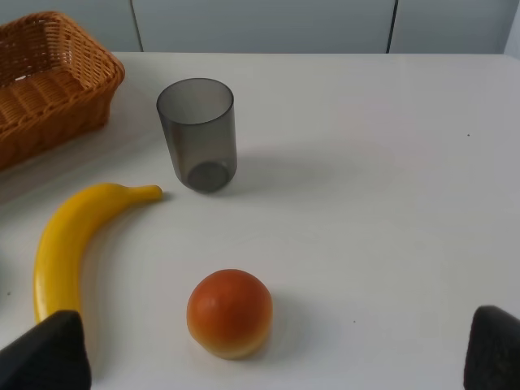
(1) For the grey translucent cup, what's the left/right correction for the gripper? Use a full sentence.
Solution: With respect to the gripper tips, the lateral displacement of the grey translucent cup is 58 mm to the left.
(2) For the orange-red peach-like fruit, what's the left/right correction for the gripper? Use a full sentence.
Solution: With respect to the gripper tips, the lateral displacement of the orange-red peach-like fruit is 24 mm to the left.
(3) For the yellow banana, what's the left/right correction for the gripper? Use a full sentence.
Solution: With respect to the gripper tips, the lateral displacement of the yellow banana is 161 mm to the left.
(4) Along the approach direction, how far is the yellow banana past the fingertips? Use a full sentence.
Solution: Ignoring sideways offset, the yellow banana is ahead of the fingertips along the gripper's pointing direction by 268 mm.
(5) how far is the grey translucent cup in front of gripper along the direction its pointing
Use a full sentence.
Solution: The forward distance from the fingertips along the approach axis to the grey translucent cup is 327 mm.
